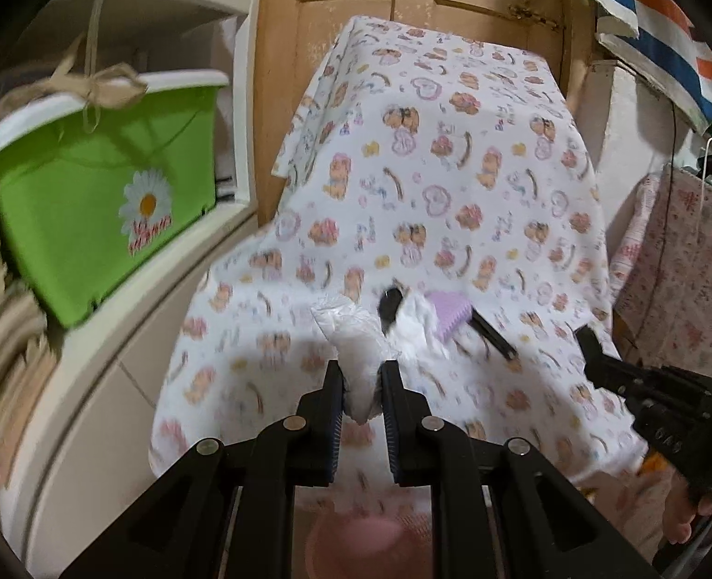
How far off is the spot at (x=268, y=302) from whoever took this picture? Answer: around 13.3 inches
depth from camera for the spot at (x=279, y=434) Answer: around 2.8 inches
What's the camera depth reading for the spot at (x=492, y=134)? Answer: around 9.8 inches
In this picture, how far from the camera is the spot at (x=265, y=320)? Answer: around 12.4 inches
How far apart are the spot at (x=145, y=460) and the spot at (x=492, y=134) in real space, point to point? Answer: around 25.1 inches
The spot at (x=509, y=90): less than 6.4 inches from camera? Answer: no
